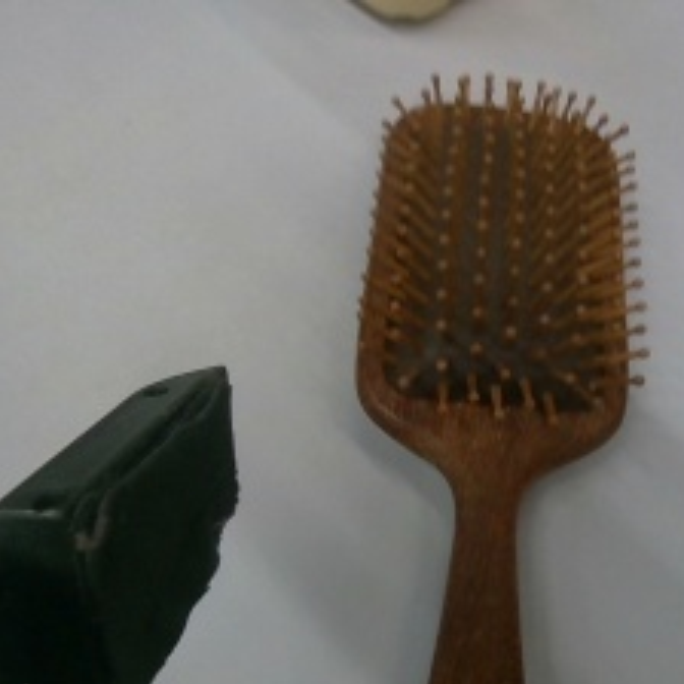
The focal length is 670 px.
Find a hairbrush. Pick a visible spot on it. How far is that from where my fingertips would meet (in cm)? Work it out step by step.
Where the fingertips would meet: pixel (497, 404), depth ~ 11.2 cm
Hairbrush: pixel (499, 288), depth ~ 19.1 cm
Ahead = object depth - fingertip depth = 19.1 - 11.2 = 7.9 cm
Right of the fingertips ~ 0.7 cm
Down from the fingertips ~ -2.9 cm
Total distance = sqrt(ahead**2 + right**2 + down**2) = sqrt(7.9**2 + 0.7**2 + (-2.9)**2) = 8.4 cm
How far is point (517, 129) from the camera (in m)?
0.214
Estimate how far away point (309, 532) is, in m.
0.186
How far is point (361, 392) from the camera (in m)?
0.189
